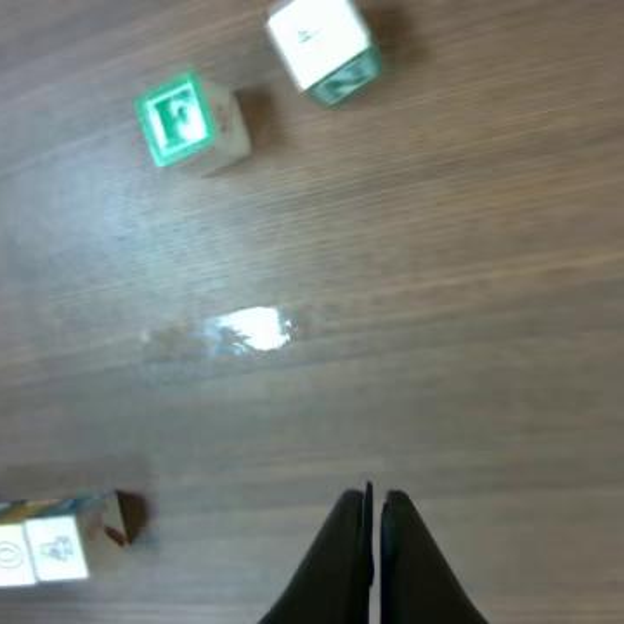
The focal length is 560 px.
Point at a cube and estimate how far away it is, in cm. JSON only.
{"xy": [191, 115], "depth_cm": 21.7}
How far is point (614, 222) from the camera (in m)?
0.213
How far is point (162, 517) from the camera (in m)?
0.274
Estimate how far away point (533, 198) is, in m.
0.219
